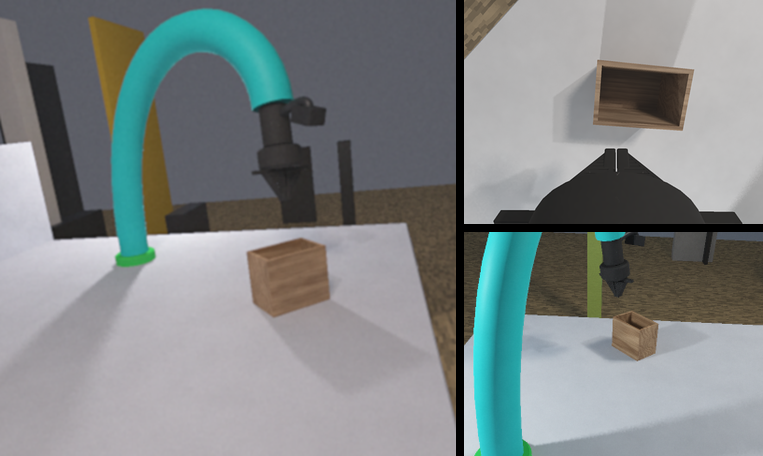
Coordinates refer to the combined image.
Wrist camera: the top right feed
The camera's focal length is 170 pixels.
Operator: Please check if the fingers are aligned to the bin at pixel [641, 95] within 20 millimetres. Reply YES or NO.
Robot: NO
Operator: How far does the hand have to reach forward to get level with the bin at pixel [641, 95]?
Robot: 14.7 centimetres
